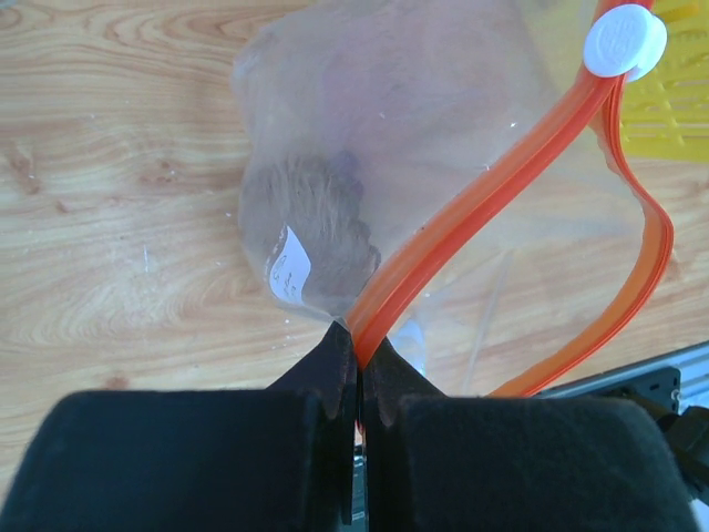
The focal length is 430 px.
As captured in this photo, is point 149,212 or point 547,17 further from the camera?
point 547,17

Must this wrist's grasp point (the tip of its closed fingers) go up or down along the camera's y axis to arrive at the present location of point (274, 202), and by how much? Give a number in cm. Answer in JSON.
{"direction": "up", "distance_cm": 7.2}

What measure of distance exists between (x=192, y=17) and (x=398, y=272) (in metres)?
0.300

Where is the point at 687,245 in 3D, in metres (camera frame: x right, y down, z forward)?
(0.390, -0.029, 0.512)

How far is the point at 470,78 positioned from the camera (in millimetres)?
382

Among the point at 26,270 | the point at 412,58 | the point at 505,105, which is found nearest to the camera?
the point at 26,270

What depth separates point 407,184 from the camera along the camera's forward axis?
0.386 m

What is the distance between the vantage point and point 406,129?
14.75 inches

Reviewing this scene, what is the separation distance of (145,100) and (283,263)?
0.156m

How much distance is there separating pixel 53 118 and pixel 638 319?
60.6 cm

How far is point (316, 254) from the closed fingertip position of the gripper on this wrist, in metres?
0.213

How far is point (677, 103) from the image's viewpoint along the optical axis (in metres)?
0.304

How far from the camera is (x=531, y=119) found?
0.409m

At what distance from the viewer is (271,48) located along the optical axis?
12.95 inches

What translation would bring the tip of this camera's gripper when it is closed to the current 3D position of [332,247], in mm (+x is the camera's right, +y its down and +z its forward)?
(-23, -37, 211)

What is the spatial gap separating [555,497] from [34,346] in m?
0.389

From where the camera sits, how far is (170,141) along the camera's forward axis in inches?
12.66

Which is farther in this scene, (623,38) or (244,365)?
(244,365)

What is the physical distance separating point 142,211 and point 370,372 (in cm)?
29.3

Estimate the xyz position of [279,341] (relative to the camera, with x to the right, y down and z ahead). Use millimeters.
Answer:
(-71, 63, 377)

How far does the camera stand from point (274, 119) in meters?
0.336

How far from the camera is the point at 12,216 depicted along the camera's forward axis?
300 millimetres

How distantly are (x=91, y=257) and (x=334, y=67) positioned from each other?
237 mm

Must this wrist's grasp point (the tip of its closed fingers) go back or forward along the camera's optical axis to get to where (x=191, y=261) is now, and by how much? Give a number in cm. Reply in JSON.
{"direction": "forward", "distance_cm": 19.3}

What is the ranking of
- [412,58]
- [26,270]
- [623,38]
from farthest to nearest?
[412,58], [26,270], [623,38]

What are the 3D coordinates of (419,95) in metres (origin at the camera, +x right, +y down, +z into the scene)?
(0.050, -0.149, 0.371)

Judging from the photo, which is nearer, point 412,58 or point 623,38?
point 623,38
